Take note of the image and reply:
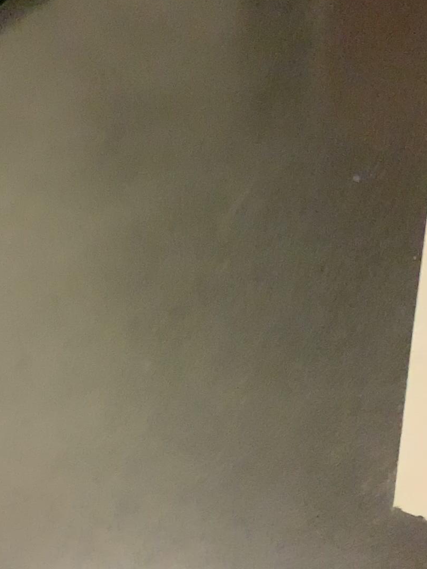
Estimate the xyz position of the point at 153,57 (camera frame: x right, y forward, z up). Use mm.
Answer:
(-202, 2825, 766)

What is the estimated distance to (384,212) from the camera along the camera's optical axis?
6.98 feet

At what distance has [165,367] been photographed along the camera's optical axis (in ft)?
5.85

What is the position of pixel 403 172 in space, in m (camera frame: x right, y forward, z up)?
(0.50, 2.25, 0.30)

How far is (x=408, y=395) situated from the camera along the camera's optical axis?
1.31 meters

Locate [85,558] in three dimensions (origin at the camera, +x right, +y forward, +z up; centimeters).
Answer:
(-22, 147, -47)

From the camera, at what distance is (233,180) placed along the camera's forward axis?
2.27 metres

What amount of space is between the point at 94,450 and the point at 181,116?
1226 millimetres

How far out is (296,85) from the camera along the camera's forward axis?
8.61ft

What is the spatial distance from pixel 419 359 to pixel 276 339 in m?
0.60

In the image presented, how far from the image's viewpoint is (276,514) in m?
1.51

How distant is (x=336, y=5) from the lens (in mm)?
3031

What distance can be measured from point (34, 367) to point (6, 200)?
645mm

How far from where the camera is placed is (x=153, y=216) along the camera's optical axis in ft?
7.15

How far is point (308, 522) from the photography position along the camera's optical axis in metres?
1.49
